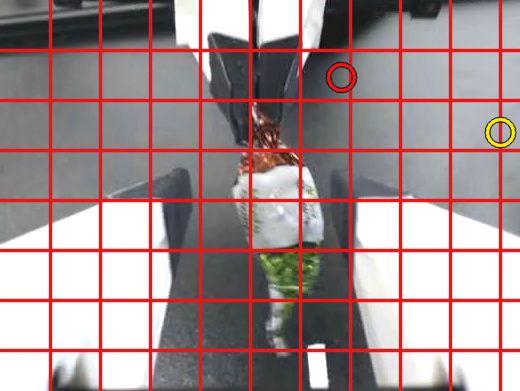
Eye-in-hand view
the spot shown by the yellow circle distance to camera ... 45.5 centimetres
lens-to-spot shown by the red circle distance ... 51.5 centimetres
